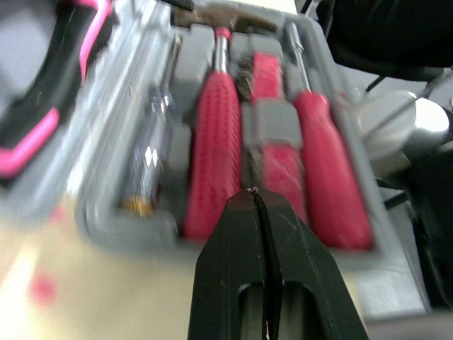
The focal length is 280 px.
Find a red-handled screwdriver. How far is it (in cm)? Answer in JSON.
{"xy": [216, 168], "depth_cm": 11.6}
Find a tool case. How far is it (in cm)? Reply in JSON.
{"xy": [148, 236], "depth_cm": 9.9}
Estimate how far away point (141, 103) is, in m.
0.134
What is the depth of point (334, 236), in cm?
10.3
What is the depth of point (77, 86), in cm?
13.0
